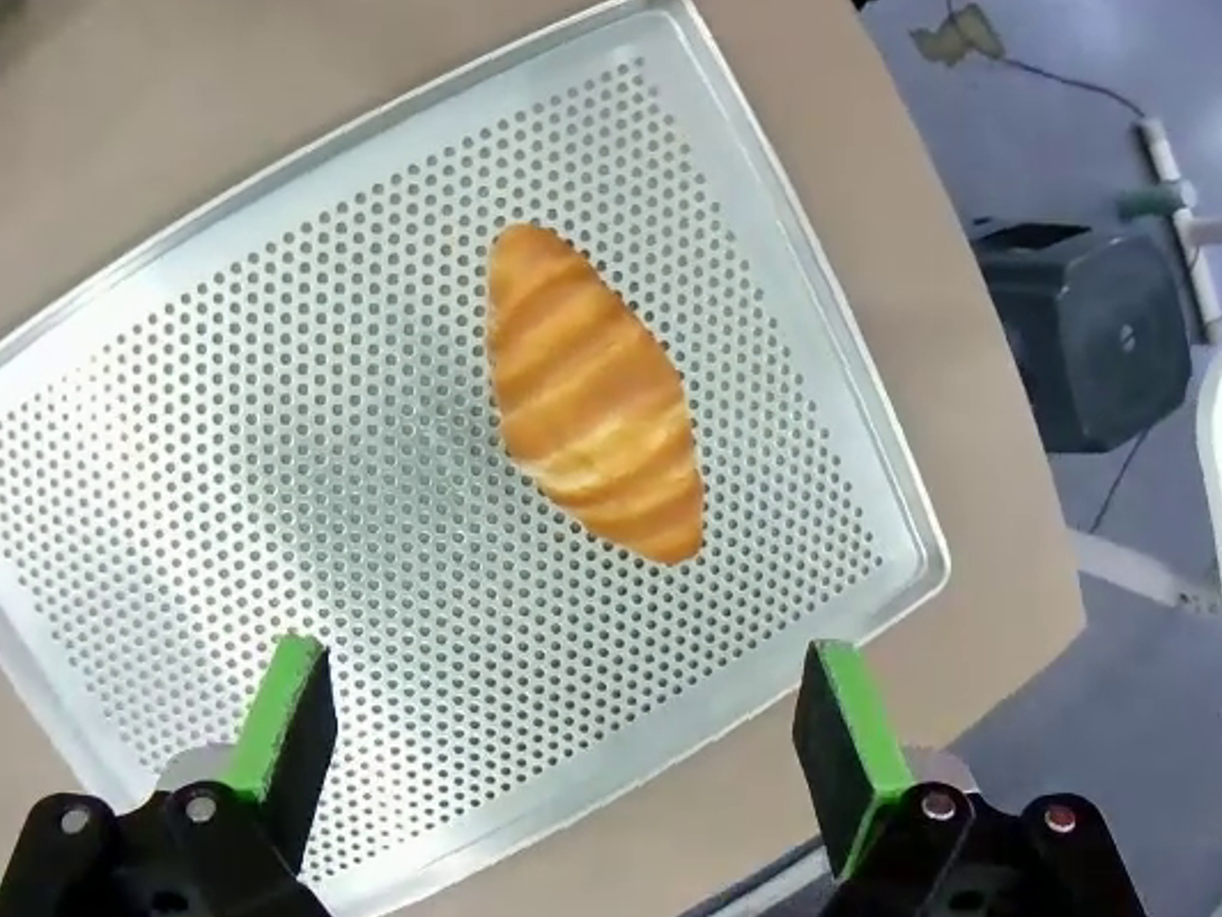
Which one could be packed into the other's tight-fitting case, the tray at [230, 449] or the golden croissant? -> the golden croissant
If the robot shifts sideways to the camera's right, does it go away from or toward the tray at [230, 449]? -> away from
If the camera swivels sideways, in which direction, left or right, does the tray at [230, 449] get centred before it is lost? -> left
